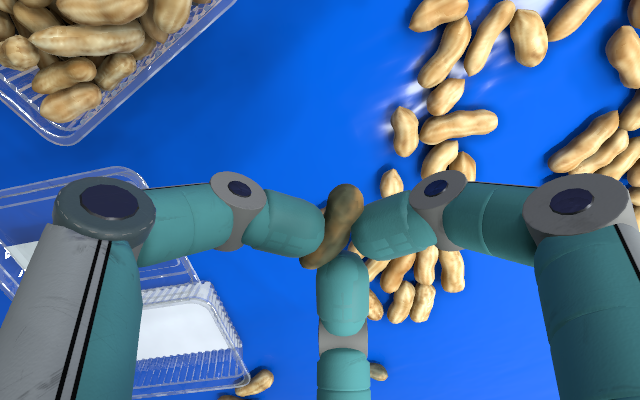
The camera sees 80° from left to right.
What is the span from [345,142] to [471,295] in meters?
0.20

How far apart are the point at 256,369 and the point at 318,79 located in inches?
13.07

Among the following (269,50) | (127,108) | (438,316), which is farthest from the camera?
(438,316)

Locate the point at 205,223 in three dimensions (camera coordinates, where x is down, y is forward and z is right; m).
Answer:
(0.007, 0.111, -0.033)

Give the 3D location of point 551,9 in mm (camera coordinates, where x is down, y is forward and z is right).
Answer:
(-118, 236, 143)

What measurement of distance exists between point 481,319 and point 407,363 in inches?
3.82

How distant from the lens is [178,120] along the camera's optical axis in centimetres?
28.2

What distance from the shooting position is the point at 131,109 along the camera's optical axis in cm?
27.9

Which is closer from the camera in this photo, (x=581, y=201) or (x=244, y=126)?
(x=581, y=201)

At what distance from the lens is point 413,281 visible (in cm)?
35.7

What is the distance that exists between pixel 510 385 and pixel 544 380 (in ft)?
0.12

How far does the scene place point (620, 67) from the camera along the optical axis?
0.24 m

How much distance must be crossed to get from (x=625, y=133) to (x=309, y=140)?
22.0 centimetres

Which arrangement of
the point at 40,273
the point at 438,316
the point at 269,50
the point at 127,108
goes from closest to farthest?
the point at 40,273 < the point at 269,50 < the point at 127,108 < the point at 438,316

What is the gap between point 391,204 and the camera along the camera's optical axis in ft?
0.43

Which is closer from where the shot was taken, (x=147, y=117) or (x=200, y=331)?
(x=147, y=117)

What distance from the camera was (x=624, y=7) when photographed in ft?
0.77

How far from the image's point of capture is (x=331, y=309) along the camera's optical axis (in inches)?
5.86

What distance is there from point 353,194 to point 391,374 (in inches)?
14.34

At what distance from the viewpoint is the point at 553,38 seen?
9.22 inches

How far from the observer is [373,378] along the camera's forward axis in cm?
41.0

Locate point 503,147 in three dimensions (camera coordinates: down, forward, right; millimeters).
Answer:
(-39, 285, 137)
